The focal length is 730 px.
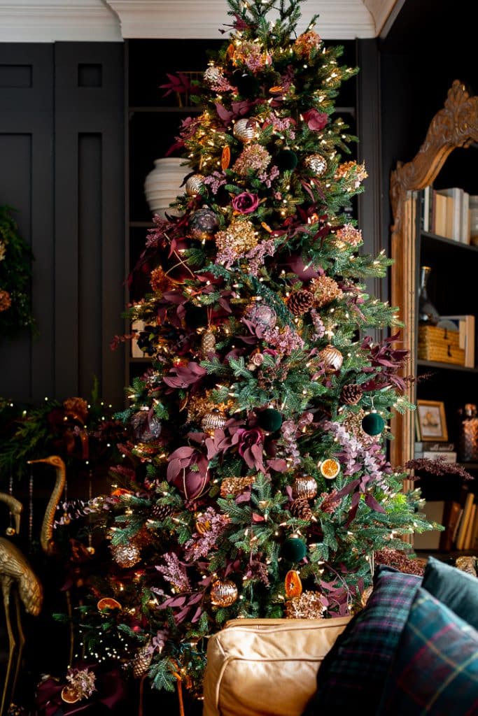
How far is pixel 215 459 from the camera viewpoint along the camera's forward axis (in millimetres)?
2014

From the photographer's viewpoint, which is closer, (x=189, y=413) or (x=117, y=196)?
(x=189, y=413)

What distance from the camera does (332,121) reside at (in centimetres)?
327

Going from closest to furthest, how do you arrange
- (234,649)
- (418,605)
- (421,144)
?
(418,605)
(234,649)
(421,144)

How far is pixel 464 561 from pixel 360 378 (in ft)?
2.74

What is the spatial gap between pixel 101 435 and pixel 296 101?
4.44 feet

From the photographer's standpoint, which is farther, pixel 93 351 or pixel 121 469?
pixel 93 351

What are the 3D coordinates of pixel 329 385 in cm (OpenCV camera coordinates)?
(26, 8, 207)

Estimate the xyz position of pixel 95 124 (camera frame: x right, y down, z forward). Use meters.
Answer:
(-0.64, -1.05, 3.29)

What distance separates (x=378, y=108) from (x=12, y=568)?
2.41m

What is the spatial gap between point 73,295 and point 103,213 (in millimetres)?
392

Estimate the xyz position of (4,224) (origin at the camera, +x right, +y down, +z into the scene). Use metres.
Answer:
(-1.00, -0.57, 3.13)

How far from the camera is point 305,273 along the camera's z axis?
2.08 meters

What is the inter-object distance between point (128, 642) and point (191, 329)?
970 mm

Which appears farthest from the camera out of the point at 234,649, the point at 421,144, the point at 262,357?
the point at 421,144

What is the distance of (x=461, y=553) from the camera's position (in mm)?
3166

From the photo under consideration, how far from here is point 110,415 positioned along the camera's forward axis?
3.08 meters

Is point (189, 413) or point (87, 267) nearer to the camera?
point (189, 413)

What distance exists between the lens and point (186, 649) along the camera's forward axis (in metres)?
1.99

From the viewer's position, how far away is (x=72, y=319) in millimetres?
3240

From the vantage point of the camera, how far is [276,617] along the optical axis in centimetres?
197

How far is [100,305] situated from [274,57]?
4.80ft

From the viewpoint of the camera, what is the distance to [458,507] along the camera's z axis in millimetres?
3219
